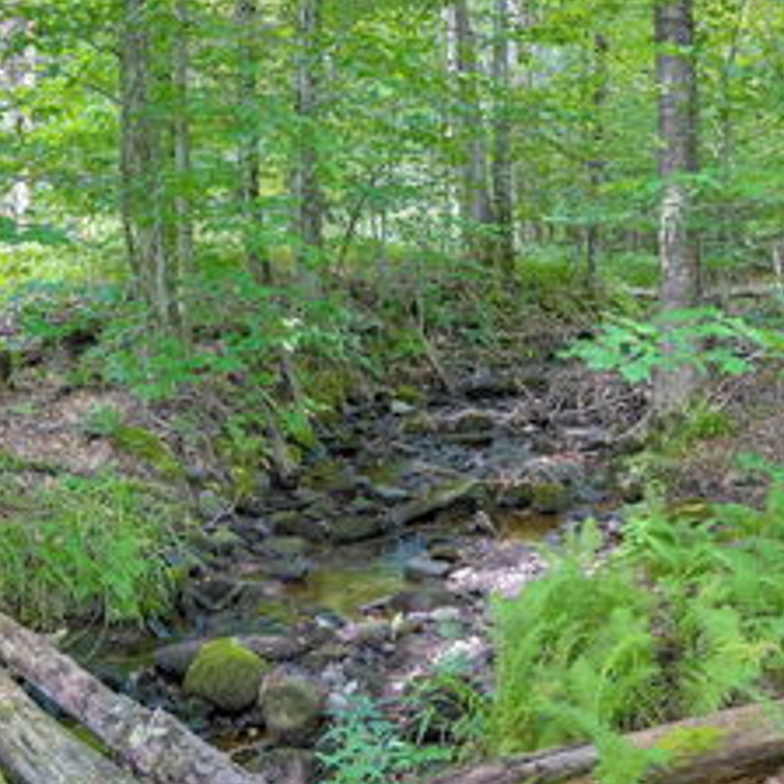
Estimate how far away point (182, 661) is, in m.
5.705
